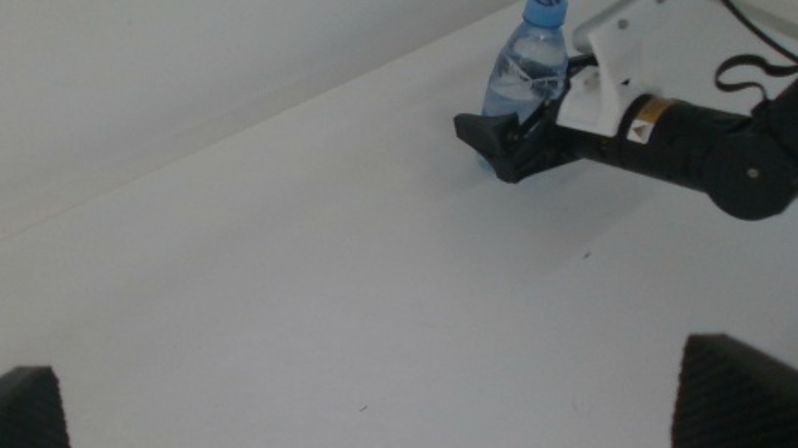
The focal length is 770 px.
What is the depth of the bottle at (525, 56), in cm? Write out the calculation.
Actual span ≈ 5.3 cm
Endpoints: (501, 50), (566, 66)
Span in pixels = √((566 - 501)² + (66 - 50)²) = 67 px
Distance from the camera = focal length · actual span / span in pixels = 770 · 5.3 / 67 = 60.9 cm
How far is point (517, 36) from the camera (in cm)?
62.1
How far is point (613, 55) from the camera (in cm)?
55.6
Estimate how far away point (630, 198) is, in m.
0.655
